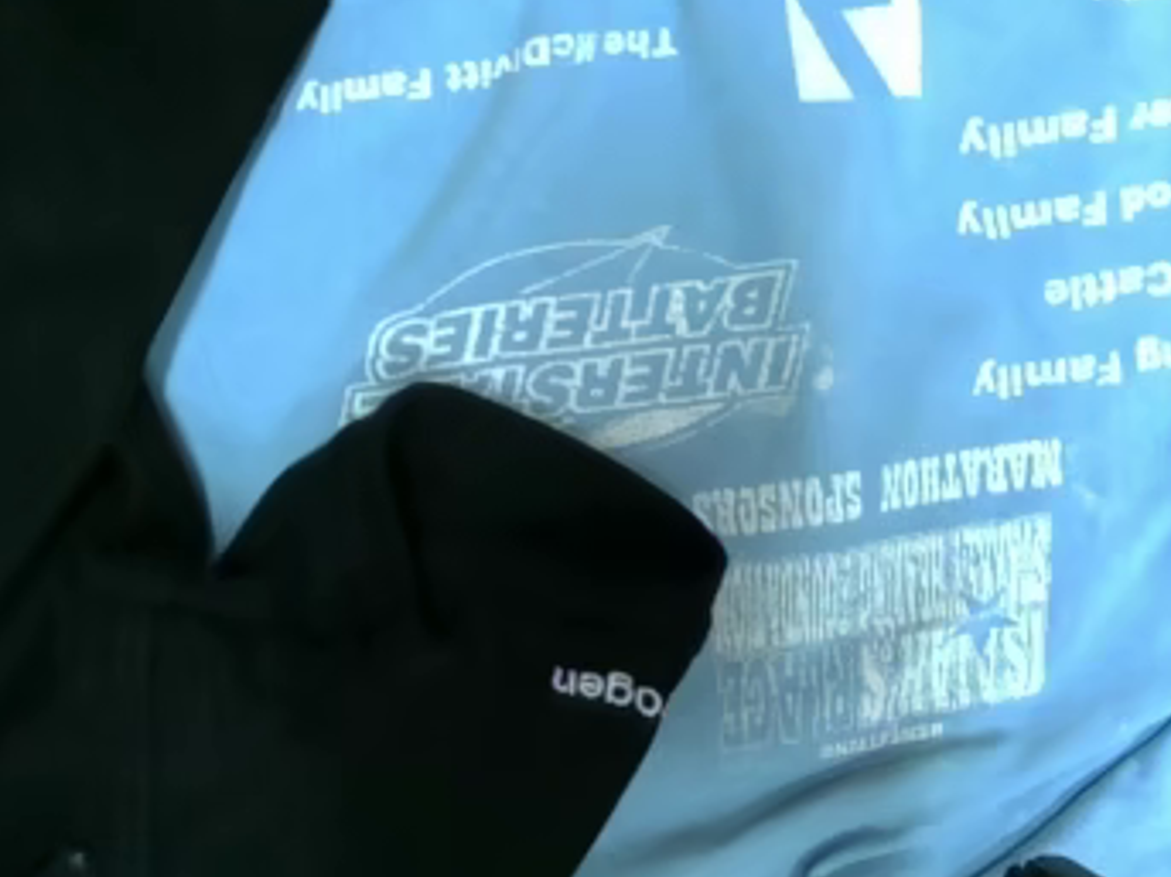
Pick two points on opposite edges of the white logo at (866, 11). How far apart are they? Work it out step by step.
Actual span ≈ 3.3 cm
Edge pixels: (785, 16), (918, 9)
Span in the image = sqrt((918 - 785)^2 + (16 - 9)^2) = 133 px
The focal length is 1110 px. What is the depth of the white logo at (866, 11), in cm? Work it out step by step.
Distance = focal length * actual span / span in the image = 1110 * 3.3 / 133 = 27.5 cm
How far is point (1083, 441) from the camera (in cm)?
28.1
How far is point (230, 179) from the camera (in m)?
0.276
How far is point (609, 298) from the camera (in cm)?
28.4
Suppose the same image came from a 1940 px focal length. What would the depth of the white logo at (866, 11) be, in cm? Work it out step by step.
Distance = focal length * actual span / span in the image = 1940 * 3.3 / 133 = 48.1 cm
